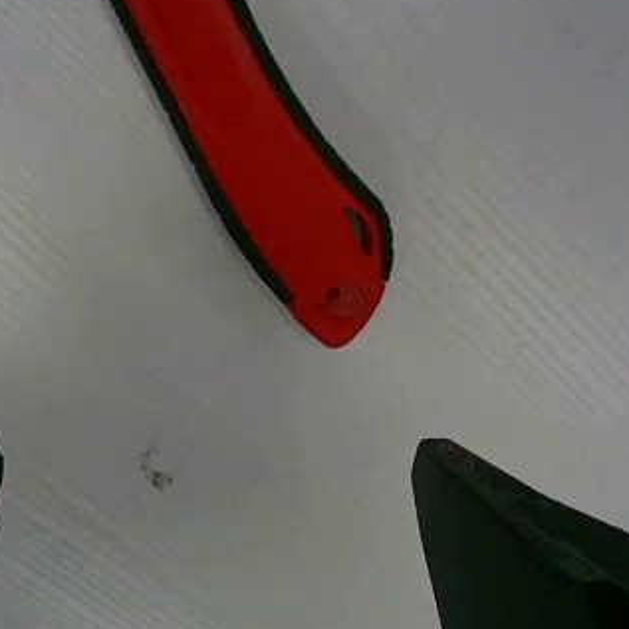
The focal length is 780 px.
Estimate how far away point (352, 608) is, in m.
0.294
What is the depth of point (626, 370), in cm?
25.8
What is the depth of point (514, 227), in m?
0.236
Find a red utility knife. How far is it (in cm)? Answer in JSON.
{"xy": [296, 211], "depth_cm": 21.1}
